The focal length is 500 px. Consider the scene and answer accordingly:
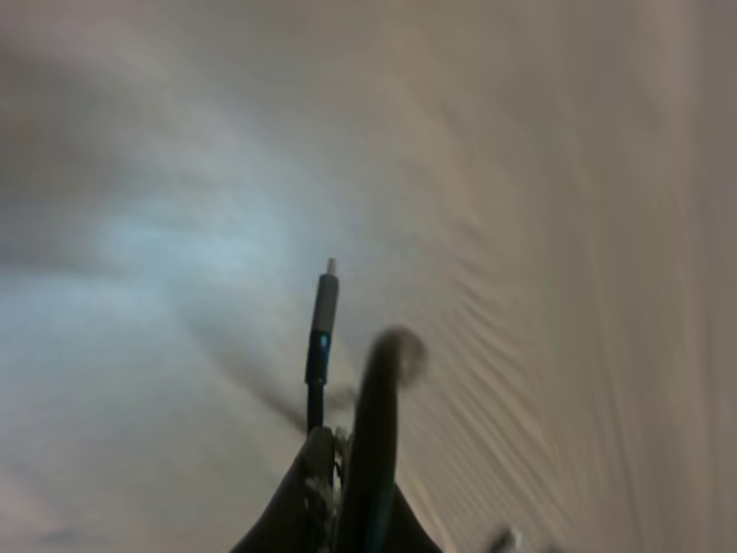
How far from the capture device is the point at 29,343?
0.201m

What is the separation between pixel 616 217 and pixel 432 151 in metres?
0.201

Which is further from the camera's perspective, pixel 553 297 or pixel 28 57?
pixel 553 297

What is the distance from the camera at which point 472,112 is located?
0.297 metres

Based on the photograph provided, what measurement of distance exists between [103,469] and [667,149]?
0.462 m

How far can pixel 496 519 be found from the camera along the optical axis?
43.4cm

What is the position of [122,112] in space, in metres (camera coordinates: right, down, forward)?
(-0.100, -0.067, 0.197)

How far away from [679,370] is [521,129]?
0.383 m

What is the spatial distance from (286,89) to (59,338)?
150 millimetres

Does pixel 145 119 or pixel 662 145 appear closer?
pixel 145 119

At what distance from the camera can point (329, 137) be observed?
0.822 ft

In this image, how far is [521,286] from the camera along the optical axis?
0.365 metres

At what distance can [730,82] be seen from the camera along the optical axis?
0.409 metres

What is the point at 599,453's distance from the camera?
0.503 meters

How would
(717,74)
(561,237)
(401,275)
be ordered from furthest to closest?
(717,74) → (561,237) → (401,275)

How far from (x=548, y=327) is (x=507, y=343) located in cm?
4.7

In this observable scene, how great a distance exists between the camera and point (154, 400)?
23.7 cm

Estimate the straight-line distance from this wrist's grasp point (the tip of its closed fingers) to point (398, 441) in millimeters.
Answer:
258

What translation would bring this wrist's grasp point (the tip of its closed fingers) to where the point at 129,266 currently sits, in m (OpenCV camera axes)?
(-0.100, -0.038, 0.119)

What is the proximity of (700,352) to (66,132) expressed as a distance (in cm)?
63.2

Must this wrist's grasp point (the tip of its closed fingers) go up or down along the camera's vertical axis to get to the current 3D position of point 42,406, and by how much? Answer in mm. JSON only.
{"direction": "down", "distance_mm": 23}

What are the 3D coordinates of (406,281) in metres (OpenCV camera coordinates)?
(0.022, 0.003, 0.304)

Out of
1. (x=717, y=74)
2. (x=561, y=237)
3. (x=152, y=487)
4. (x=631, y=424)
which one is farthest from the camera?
(x=631, y=424)

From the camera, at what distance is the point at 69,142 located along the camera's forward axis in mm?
190

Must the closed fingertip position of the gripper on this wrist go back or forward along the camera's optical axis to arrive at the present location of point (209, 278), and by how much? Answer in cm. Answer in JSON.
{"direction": "forward", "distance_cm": 14.1}

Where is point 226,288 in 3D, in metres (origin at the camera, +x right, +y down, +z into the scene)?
(-0.070, 0.006, 0.242)

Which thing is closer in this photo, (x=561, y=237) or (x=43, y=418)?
(x=43, y=418)
